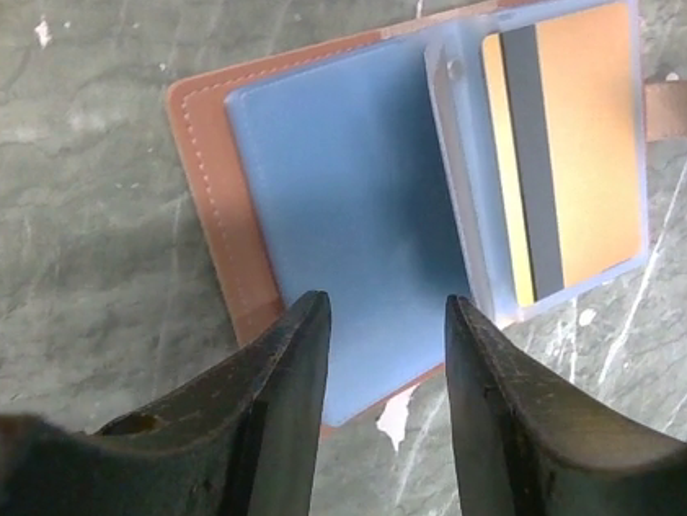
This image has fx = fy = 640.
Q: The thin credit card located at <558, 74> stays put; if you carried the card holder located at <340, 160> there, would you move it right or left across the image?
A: Right.
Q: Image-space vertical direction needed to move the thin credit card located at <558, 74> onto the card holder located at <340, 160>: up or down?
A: Down.
